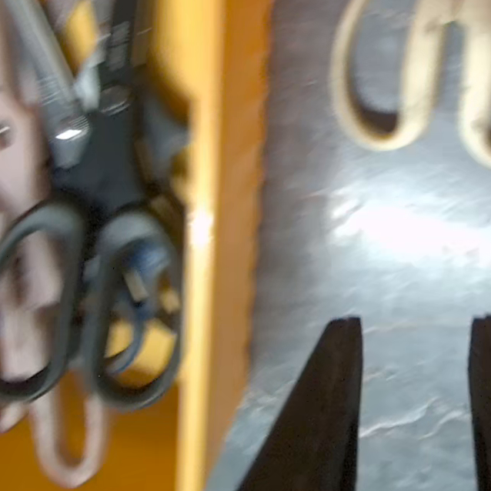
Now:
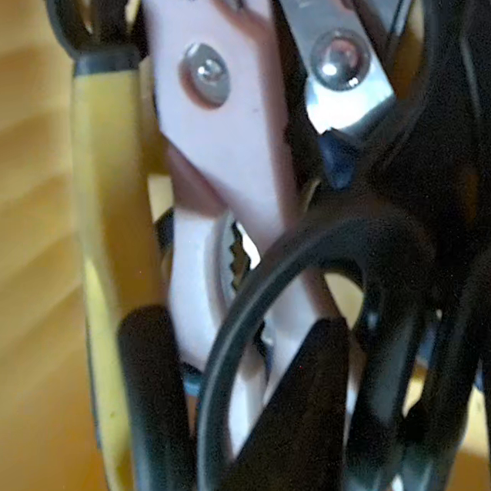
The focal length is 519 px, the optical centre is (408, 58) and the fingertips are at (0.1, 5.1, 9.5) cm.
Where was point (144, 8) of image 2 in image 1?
out of view
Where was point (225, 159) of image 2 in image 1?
[5, 178]
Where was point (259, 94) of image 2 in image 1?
[25, 143]
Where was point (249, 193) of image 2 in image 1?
[13, 195]
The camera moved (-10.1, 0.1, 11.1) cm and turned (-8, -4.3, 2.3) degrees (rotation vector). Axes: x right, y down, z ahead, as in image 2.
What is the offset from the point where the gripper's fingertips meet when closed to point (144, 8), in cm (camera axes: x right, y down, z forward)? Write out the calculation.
Match in image 1: out of view, so can't triangulate
Estimated depth ≈ 9.4 cm
Right of the camera = (x - centre x) × depth / focal length = (144 - 408) × 9.4 / 519 = -4.8 cm
Down from the camera = (y - centre y) × depth / focal length = (8 - 58) × 9.4 / 519 = -0.9 cm
From the fingertips = (right, down, depth) - fingertips = (-4.8, -0.9, 9.4) - (0.1, 5.1, 9.5) = (-4.9, -6.0, -0.1) cm
Would the fingertips close on that exact spot? no
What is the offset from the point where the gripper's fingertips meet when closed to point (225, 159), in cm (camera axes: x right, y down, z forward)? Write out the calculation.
Match in image 1: (5, 178)
Lens distortion: small
With the camera's turn undone = (5, 178) rotated by (8, 4.3, -2.3) degrees = (76, 113)
Parallax in x = 76 - 225 = -149 px
Pixels from centre = 76 - 408 = -332 px
Depth = (focal length × move right - pixels from centre × move ahead) / parallax = (519 × (-10.1) - (-332) × 11.1) / (-149) = (-5241.9 - (-3685.2)) / (-149) = -1556.7 / (-149) = 10.4 cm
Right of the camera = (x - centre x) × depth / focal length = (225 - 408) × 10.4 / 519 = -3.7 cm
Down from the camera = (y - centre y) × depth / focal length = (159 - 58) × 10.4 / 519 = 2.0 cm
From the fingertips = (right, down, depth) - fingertips = (-3.7, 2.0, 10.4) - (0.1, 5.1, 9.5) = (-3.8, -3.1, 0.9) cm
Would the fingertips close on that exact spot? no
